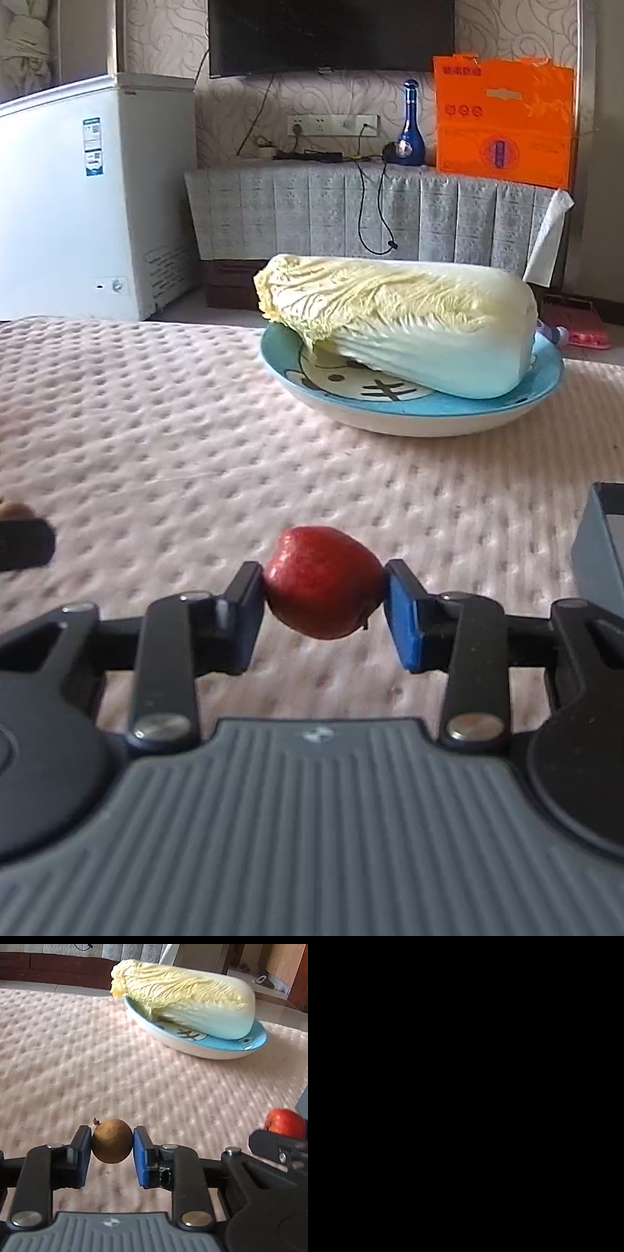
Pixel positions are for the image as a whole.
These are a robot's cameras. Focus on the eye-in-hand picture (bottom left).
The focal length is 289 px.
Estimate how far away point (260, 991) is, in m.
2.446
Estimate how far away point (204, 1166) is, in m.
0.095
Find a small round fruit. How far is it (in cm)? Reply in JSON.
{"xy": [112, 1141], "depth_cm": 13.0}
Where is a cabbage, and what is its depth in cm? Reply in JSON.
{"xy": [187, 1001], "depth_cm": 34.3}
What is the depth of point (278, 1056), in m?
0.380
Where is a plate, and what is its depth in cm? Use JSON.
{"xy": [194, 1046], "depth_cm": 30.5}
